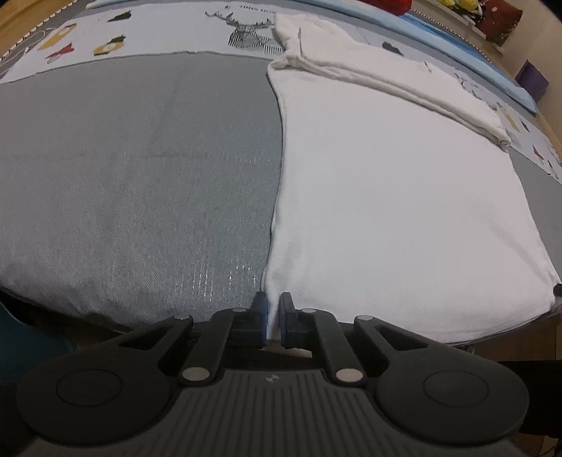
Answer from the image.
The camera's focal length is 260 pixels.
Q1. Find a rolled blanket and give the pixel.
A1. no rolled blanket in this image

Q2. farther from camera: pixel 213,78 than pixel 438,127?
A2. no

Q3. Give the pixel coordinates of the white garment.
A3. 397,218

